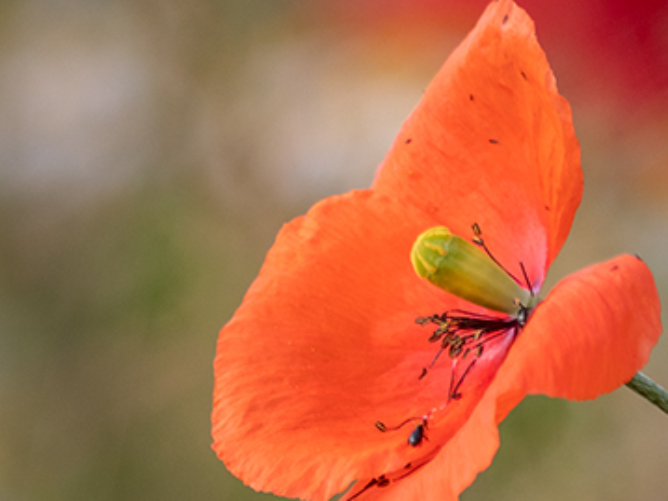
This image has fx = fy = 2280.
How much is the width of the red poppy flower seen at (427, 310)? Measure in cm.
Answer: 4.1 centimeters
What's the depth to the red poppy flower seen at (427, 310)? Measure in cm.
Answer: 20.9 centimeters
